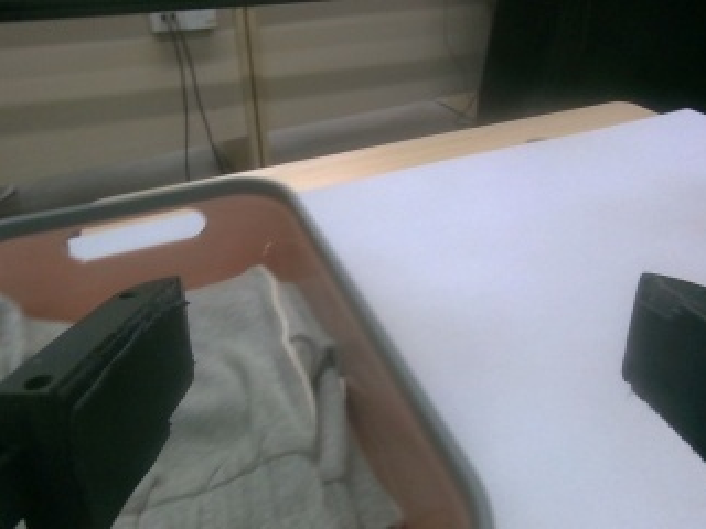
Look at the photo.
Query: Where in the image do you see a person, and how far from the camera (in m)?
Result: There isn't a person in this view.
Query: At what distance from the camera does point [451, 100] appear? Roughly is fine. Use a full sentence.
Result: Point [451, 100] lies at roughly 1.87 metres from the camera.
